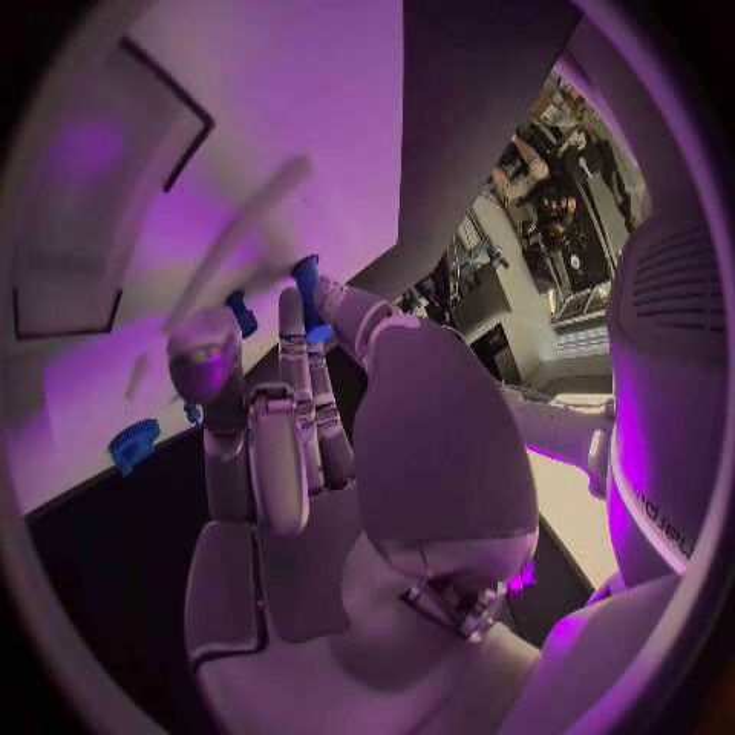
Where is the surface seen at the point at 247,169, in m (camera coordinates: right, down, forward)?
(-0.042, -0.057, 0.055)

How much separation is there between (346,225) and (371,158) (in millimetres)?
47

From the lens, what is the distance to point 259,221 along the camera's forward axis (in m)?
0.08

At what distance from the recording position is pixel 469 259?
1.22m

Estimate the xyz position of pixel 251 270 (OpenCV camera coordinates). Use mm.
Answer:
(-61, -42, 98)

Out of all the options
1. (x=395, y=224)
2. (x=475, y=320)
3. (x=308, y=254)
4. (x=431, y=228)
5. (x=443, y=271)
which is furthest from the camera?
(x=475, y=320)

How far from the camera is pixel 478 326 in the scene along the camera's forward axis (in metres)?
1.38

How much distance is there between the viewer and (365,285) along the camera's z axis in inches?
11.19

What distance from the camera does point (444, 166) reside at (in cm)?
13.0

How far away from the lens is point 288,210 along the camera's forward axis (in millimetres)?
86

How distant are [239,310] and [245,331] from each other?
0.01m

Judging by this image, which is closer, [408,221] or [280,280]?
[280,280]

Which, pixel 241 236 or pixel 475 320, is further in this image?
pixel 475 320

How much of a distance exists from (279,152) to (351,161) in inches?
1.59

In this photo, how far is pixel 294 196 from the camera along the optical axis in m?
0.08

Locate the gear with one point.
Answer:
(133,444)

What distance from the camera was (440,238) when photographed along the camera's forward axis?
315 mm

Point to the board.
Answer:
(276,109)
